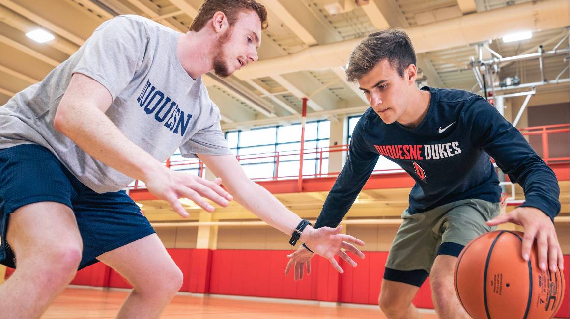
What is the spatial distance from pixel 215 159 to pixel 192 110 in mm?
391

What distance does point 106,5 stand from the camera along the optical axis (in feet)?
33.2

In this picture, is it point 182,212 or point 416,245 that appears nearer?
point 182,212

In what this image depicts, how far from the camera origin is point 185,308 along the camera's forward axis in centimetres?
952

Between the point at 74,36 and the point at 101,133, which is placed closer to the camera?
the point at 101,133

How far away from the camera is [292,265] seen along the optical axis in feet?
11.3

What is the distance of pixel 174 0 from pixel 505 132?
8.48 meters

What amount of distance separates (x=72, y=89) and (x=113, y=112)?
0.44m

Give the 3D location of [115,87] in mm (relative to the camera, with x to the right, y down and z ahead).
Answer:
(-698, -299, 1971)

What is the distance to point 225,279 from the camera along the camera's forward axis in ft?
56.0

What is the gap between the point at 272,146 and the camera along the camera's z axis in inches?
776

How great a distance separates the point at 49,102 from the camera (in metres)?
2.16

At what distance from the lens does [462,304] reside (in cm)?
258

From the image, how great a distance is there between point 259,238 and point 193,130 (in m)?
15.0

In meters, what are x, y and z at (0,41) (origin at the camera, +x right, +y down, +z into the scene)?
(-7.77, -3.22, 13.07)

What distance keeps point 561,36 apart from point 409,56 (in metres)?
11.4

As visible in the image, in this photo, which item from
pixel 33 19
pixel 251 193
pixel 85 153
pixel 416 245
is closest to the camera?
pixel 85 153

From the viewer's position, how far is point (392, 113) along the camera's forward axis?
2996 millimetres

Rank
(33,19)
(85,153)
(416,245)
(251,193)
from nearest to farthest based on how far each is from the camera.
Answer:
(85,153) < (251,193) < (416,245) < (33,19)

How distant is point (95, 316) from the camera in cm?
635

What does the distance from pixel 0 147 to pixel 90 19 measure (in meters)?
10.9

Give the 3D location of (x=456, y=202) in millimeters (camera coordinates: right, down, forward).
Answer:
(1149, 288, 3199)

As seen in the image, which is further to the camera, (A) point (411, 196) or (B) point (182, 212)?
(A) point (411, 196)
